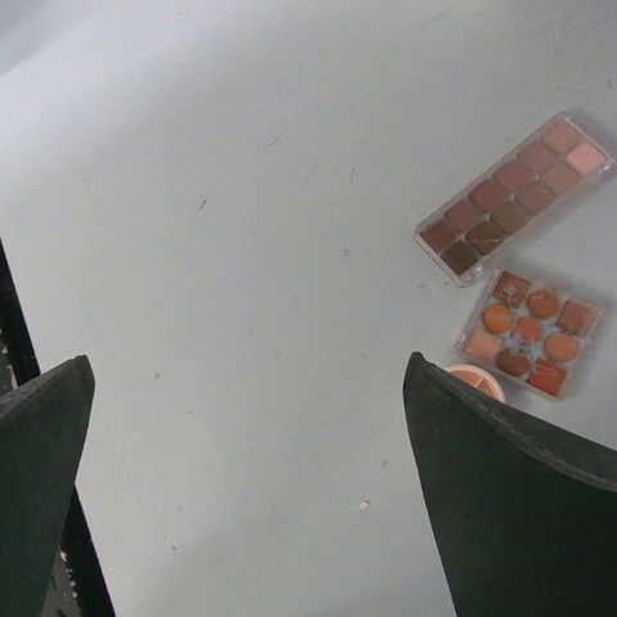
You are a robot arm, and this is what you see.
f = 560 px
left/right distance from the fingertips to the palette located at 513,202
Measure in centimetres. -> 17.8 cm to the right.
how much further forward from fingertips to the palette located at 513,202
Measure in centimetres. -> 20.6 cm.
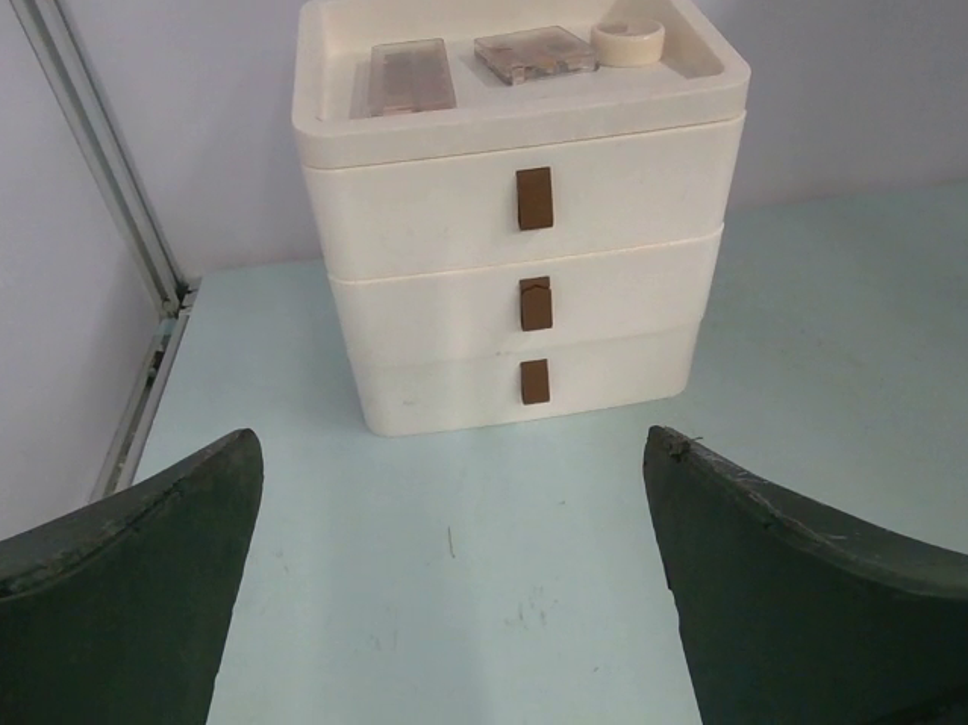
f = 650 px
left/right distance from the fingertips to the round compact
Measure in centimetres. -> 11.2 cm to the right.
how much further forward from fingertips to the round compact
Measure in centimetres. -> 34.5 cm.
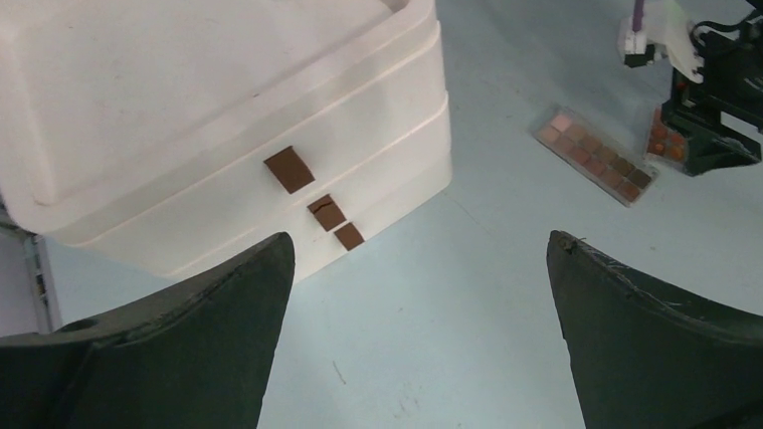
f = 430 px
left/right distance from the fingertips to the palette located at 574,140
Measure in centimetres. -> 17.3 cm to the right.
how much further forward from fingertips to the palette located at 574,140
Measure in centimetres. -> 27.3 cm.
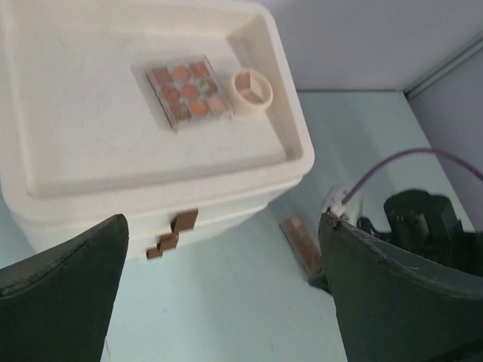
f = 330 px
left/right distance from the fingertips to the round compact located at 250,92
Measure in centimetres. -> 2.6 cm to the right.
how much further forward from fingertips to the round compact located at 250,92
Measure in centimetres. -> 19.9 cm.
